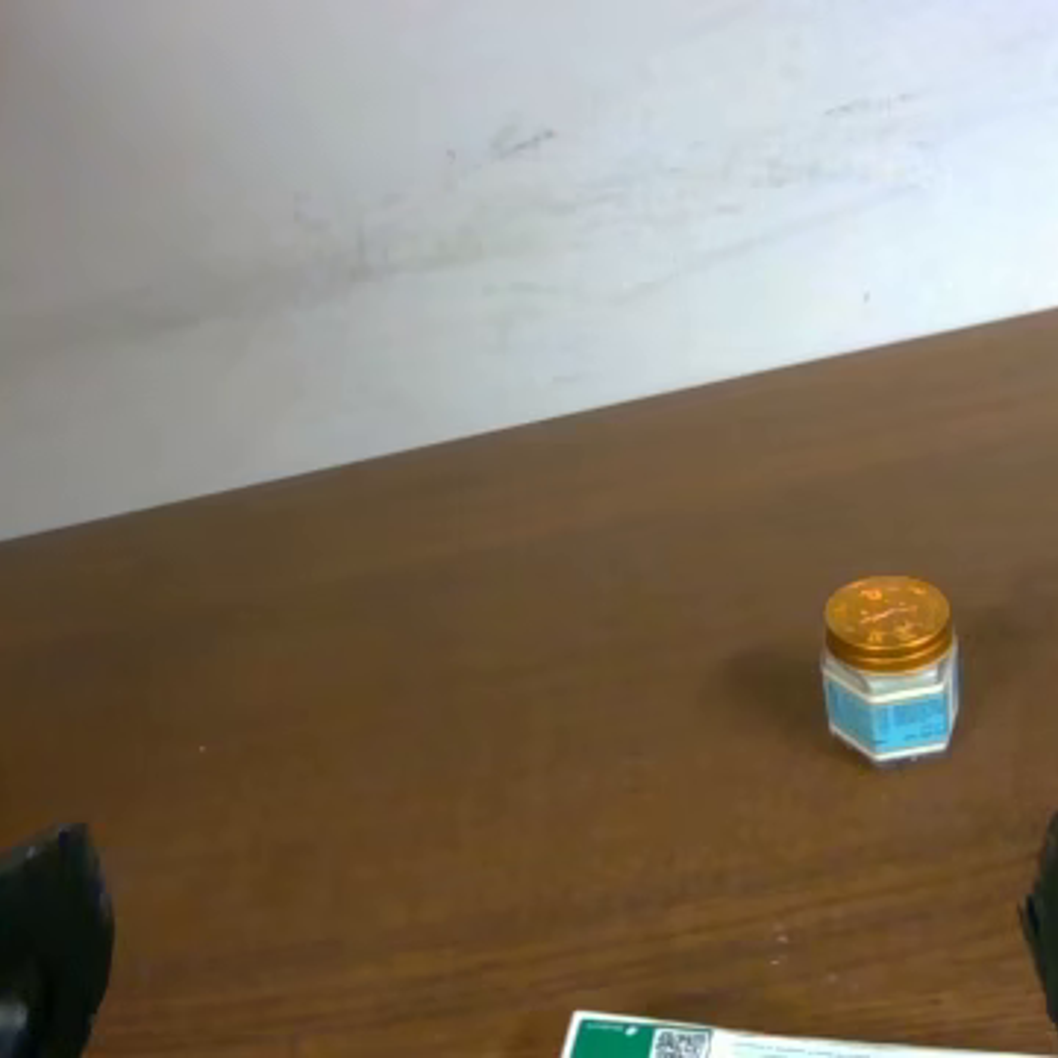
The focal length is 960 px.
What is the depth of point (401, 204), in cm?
56.5
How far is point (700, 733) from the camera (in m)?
0.354
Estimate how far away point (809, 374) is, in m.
0.601
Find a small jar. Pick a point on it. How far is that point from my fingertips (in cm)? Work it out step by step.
Where the fingertips would meet: at (569, 869), depth: about 9.5 cm
Small jar: at (891, 689), depth: about 30.0 cm
Forward = object depth - fingertip depth = 30.0 - 9.5 = 20.5 cm
Right of the fingertips: about 9.9 cm
Down from the fingertips: about 1.6 cm
Straight-line distance = sqrt(forward^2 + right^2 + down^2) = sqrt(20.5^2 + 9.9^2 + 1.6^2) = 22.8 cm
